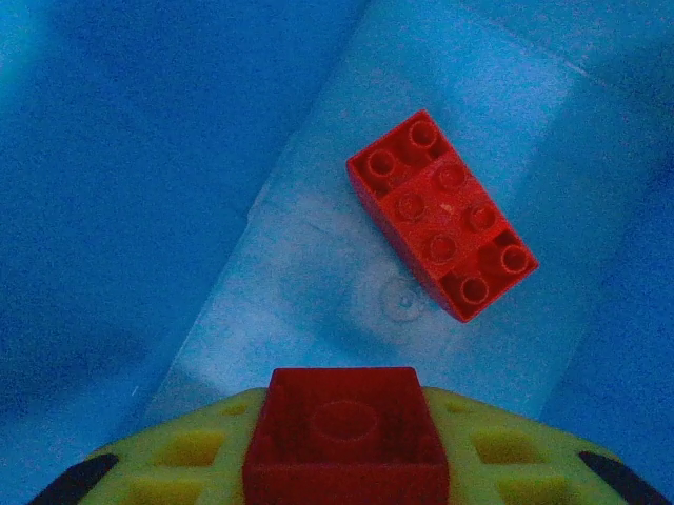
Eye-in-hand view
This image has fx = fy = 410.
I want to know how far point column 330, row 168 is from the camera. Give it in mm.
149

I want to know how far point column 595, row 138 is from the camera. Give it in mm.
155

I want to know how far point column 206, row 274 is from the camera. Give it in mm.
131

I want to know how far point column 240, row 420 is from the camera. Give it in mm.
74

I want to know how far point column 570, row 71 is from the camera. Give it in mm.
155

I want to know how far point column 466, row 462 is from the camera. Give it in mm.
61

